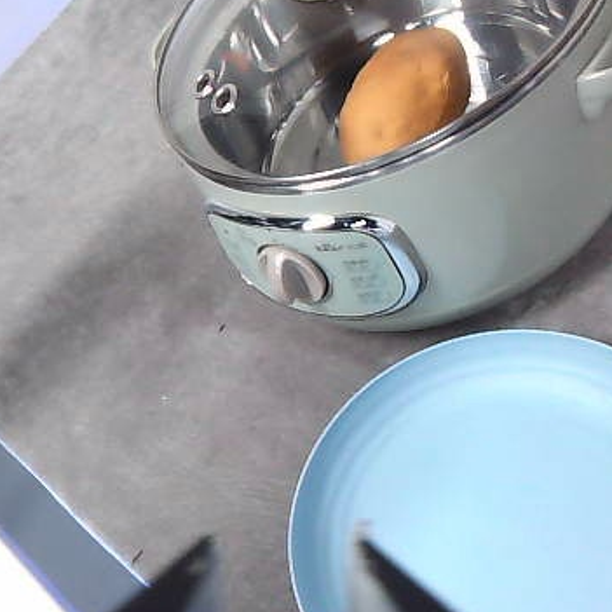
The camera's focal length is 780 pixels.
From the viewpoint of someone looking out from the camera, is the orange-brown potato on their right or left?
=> right
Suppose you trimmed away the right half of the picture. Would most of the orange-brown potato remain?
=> no
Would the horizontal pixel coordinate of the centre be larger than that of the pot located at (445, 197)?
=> no
